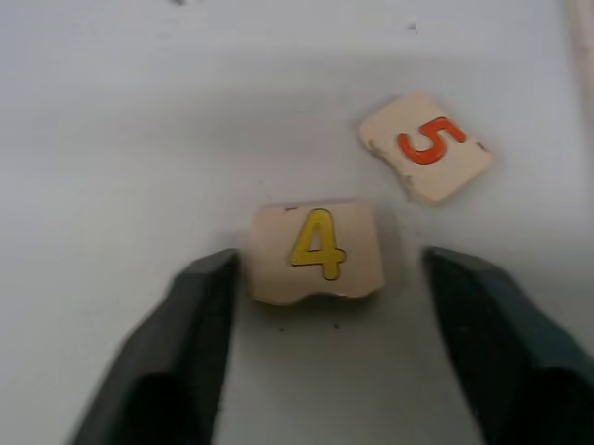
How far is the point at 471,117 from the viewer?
123mm

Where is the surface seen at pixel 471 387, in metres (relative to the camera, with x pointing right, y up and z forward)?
(0.035, -0.033, 0.073)

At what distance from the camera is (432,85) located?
128 millimetres

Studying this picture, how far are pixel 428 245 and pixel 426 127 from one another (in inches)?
1.49

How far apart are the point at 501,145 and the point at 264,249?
0.277 ft

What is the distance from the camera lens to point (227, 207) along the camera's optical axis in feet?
0.365

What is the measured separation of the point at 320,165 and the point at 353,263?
3.6 cm

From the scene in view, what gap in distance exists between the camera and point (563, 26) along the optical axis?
5.36 inches

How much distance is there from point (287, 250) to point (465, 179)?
5.9cm

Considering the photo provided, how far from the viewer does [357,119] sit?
0.405 feet

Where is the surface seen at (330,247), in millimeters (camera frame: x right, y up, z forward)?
(9, -7, 99)

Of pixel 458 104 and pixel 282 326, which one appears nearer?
pixel 282 326

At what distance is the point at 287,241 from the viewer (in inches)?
3.96

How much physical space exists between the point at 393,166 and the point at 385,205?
1.2 cm

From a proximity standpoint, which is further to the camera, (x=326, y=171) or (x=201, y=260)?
(x=326, y=171)

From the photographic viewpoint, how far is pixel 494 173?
4.51 inches

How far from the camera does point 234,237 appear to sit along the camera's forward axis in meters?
0.107

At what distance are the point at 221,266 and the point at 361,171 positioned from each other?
0.191 feet

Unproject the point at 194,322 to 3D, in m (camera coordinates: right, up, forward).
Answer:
(-0.018, -0.017, 0.063)

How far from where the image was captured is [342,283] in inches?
3.74

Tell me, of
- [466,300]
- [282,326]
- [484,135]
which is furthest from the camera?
[484,135]

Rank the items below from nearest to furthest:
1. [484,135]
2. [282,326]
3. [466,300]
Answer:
[466,300]
[282,326]
[484,135]

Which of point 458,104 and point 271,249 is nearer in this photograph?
point 271,249
